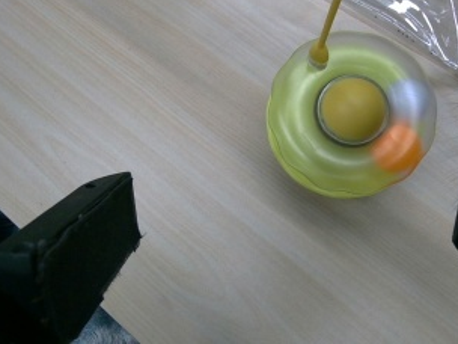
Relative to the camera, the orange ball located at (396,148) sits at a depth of 0.157 m.
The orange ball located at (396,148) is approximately 0.023 m in width.
